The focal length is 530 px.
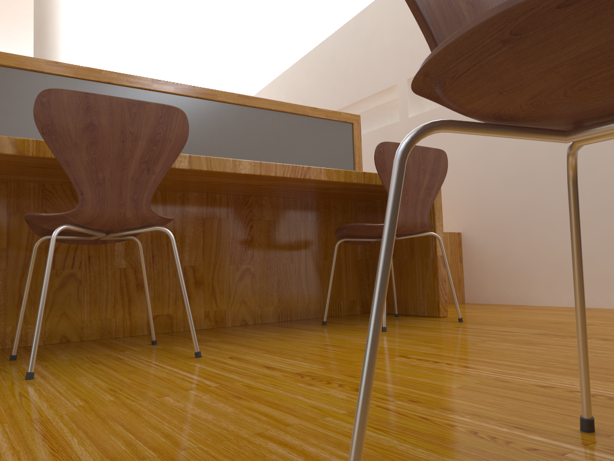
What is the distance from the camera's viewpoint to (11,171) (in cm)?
163

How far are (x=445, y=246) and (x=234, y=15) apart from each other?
407 cm

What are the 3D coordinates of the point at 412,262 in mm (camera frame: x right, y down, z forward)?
(484, 147, 2430)

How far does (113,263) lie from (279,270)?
73 centimetres

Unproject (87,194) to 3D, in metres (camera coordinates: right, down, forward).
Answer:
(-0.55, -0.09, 1.34)

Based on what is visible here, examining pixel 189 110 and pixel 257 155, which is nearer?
pixel 189 110

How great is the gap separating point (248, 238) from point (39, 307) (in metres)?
1.13

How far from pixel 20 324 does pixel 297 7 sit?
13.7 feet

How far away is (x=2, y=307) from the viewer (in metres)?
1.76

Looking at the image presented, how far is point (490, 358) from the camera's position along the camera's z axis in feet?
4.16

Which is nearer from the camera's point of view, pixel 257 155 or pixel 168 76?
pixel 257 155

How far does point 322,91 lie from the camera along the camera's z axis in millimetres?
4333

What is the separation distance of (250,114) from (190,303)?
2.92 ft

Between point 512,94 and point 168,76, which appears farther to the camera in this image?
point 168,76

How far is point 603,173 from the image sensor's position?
2.48 metres

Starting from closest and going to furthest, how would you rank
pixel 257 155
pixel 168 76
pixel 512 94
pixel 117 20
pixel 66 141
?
pixel 512 94
pixel 66 141
pixel 257 155
pixel 117 20
pixel 168 76

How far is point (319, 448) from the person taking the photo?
2.21ft

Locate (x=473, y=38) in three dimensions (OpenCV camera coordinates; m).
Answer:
(0.12, -0.14, 0.39)

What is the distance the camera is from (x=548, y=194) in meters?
2.71

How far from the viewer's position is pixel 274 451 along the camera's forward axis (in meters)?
0.67

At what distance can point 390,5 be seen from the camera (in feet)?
12.1

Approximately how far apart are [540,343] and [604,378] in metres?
0.48

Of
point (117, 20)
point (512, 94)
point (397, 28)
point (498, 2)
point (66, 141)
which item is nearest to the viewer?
point (512, 94)
